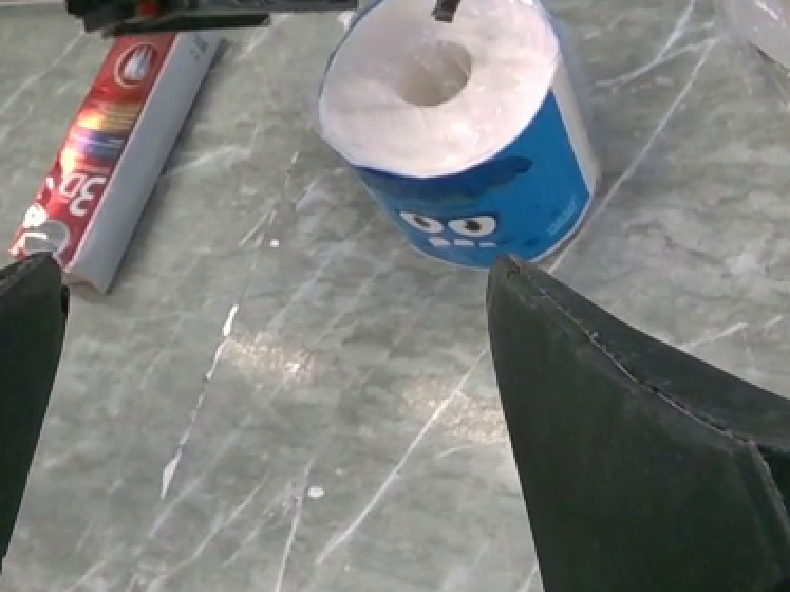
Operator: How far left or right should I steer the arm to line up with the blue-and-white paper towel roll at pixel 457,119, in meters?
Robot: 0.070m right
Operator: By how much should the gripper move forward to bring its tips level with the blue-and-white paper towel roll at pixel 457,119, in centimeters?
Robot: 16.2cm
